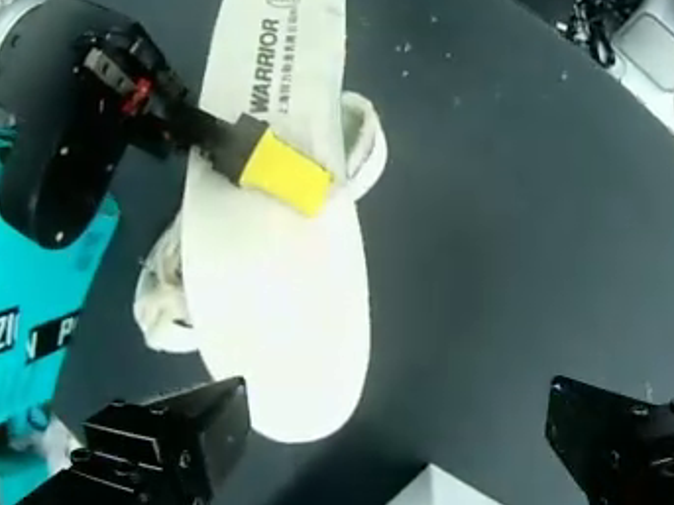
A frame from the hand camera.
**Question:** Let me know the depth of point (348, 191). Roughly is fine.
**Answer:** 19 centimeters

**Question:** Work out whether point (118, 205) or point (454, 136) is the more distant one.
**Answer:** point (118, 205)

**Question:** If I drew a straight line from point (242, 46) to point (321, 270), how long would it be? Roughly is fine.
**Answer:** 11 centimeters

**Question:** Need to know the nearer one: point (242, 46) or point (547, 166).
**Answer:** point (242, 46)

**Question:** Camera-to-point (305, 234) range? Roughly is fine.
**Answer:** 18 centimeters

